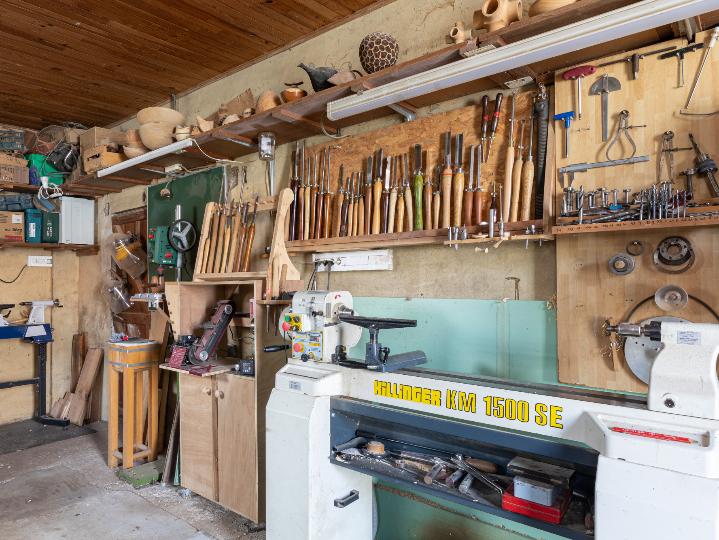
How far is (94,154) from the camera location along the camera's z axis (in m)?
3.96

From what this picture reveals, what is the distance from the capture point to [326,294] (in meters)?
2.11

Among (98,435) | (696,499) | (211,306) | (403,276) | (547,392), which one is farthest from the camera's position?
(98,435)

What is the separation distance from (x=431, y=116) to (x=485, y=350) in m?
1.15

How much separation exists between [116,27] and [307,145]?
1356 mm

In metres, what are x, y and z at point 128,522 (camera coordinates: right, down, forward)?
(-1.33, 1.45, 2.73)

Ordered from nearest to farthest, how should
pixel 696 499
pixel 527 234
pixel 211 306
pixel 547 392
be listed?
1. pixel 696 499
2. pixel 547 392
3. pixel 527 234
4. pixel 211 306

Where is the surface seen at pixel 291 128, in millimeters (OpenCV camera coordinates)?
(-401, -827, 2801)

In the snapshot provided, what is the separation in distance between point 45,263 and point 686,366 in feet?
18.2

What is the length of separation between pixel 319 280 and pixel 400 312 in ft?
2.01

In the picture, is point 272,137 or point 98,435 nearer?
point 272,137

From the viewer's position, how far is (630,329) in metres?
1.42

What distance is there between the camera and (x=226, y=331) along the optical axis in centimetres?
337

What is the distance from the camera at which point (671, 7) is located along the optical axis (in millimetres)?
1459

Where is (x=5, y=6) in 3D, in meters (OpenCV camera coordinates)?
(-1.98, -1.47, 2.65)

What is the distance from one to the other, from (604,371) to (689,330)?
1.94 ft

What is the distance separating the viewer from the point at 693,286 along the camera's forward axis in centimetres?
168

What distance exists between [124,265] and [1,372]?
1.89 meters

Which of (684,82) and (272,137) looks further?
(272,137)

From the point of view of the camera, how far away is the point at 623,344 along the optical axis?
70.7 inches

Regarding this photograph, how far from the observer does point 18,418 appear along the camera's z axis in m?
4.80

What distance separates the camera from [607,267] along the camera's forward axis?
1.84m
